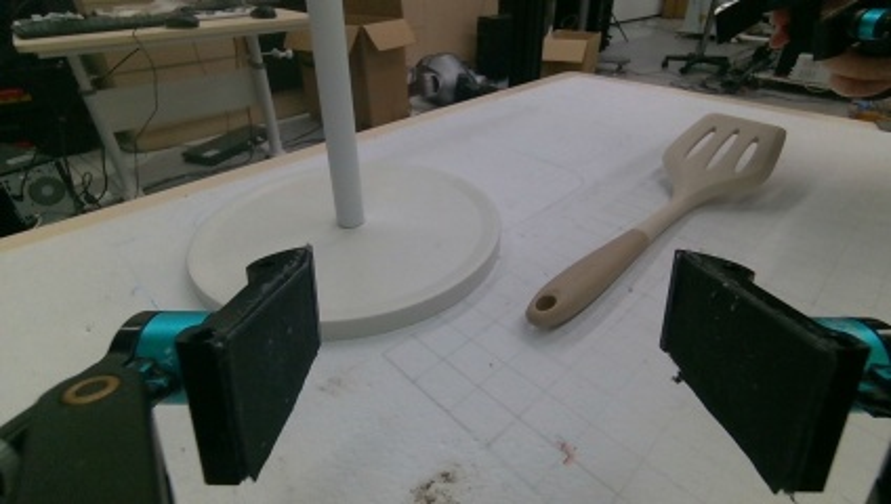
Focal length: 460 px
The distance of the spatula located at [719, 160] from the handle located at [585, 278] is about 201 mm.
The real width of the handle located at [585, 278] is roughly 22 mm.
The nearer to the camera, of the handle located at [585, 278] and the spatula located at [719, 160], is the handle.
